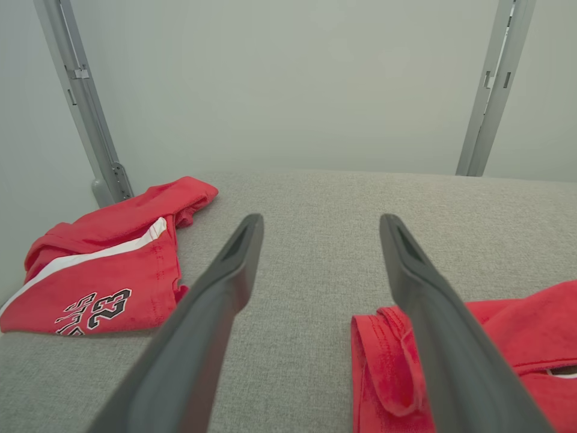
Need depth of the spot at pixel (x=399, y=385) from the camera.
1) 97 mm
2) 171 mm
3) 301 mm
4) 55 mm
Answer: 2
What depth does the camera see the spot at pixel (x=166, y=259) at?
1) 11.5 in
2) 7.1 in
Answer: 1
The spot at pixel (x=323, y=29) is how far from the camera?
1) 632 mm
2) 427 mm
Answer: 1
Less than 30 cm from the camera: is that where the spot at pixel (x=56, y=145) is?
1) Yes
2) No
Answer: 2
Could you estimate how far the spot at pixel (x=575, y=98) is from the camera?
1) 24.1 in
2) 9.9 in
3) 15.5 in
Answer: 1
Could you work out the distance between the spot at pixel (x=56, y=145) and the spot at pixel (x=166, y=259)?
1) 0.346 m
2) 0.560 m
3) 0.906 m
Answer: 2
